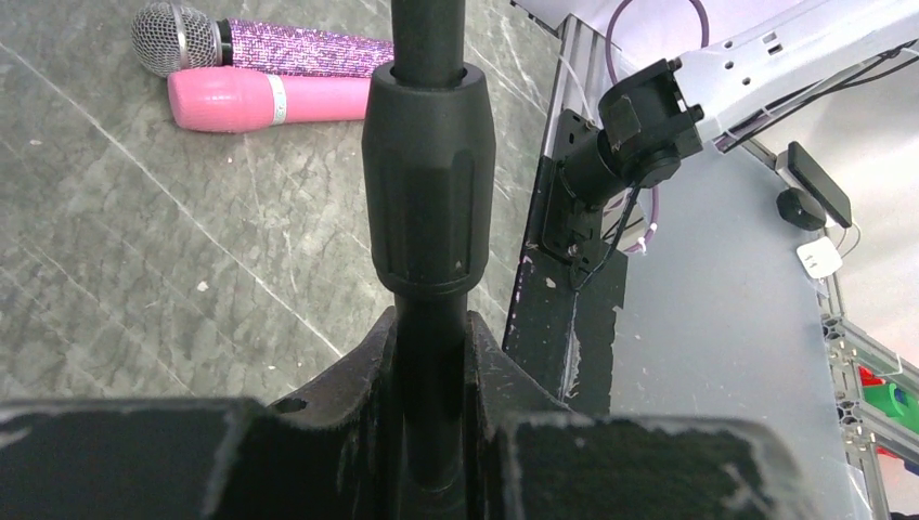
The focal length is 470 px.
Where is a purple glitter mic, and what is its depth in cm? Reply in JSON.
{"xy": [275, 49], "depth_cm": 34.8}
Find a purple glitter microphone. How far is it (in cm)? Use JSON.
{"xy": [183, 40], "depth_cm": 30.7}
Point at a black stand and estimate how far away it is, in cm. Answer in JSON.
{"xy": [423, 433], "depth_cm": 4.2}
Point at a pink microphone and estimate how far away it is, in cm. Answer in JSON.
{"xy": [228, 100], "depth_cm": 31.3}
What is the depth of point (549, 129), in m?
0.525
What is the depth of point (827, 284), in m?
0.719
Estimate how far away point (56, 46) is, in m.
0.311
